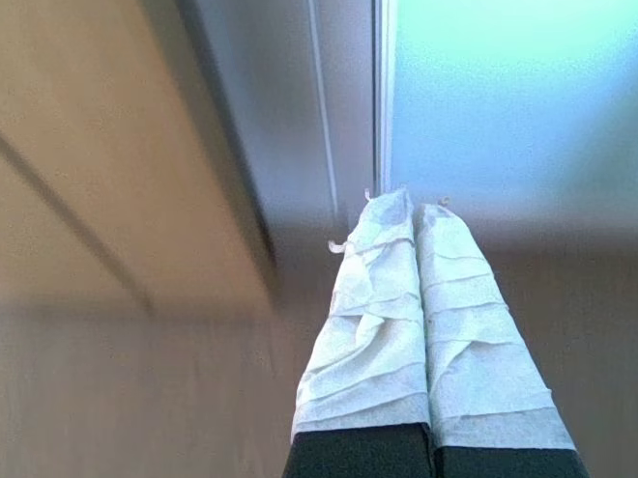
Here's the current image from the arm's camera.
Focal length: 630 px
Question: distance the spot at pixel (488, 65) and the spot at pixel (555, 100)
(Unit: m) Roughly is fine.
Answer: 0.09 m

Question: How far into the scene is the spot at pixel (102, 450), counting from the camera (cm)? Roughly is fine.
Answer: 79 cm

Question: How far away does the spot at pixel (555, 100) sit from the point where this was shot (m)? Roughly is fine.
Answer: 0.62 m

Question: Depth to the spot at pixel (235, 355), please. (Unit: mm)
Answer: 828 mm

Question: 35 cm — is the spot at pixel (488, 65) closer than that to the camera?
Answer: no

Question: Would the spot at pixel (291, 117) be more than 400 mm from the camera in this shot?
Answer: yes

